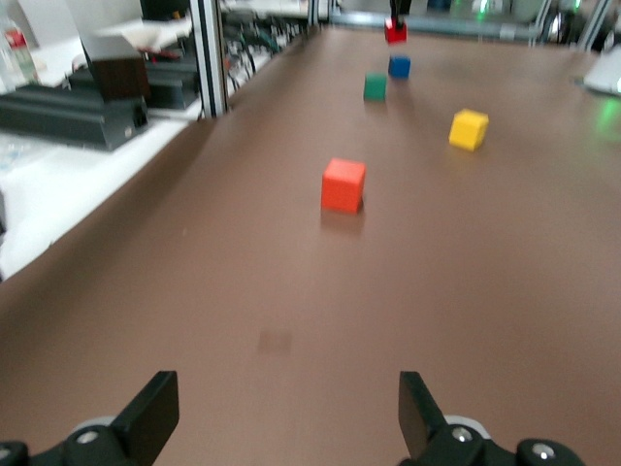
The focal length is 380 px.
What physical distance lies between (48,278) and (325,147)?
45.7cm

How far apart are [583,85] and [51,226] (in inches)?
54.08

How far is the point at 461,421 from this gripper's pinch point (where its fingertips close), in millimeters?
183

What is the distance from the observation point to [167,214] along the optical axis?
0.480m

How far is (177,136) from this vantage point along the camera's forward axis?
26.48 inches

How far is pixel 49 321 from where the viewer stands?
1.103 ft

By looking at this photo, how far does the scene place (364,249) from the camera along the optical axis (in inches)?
17.46

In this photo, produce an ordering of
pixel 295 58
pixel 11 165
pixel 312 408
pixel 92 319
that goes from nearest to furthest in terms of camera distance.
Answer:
pixel 312 408 < pixel 92 319 < pixel 11 165 < pixel 295 58

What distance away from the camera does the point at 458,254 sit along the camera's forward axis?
444 millimetres

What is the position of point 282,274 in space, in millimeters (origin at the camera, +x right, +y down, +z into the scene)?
(-33, 39, 402)

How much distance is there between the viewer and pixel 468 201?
1.781 ft

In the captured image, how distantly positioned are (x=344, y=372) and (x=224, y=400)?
0.323 ft

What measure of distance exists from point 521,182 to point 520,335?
1.112 ft

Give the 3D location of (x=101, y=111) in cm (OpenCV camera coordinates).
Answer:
(-34.2, -20.3, 60.1)

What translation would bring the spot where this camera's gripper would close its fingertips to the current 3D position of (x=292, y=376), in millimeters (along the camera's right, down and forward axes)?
(-7, 51, 142)

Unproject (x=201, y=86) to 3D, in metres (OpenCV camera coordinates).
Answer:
(-0.214, -0.286, 0.712)

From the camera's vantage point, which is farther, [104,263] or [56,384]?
[104,263]

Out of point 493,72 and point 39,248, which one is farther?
point 493,72

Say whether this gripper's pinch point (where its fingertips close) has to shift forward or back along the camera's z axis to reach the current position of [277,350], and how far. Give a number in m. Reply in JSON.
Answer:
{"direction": "forward", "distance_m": 0.161}

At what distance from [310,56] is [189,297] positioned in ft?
3.570

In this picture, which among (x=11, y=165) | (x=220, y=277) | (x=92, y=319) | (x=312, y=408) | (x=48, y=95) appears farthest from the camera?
(x=48, y=95)

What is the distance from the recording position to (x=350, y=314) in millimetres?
363

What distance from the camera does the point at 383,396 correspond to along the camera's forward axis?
29.6 cm

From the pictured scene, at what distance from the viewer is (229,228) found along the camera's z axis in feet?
1.515

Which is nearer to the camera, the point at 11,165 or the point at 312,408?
the point at 312,408

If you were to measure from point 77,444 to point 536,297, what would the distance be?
1.370 feet

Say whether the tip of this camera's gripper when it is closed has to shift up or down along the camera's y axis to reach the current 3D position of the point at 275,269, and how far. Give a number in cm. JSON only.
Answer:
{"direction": "up", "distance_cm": 2.8}
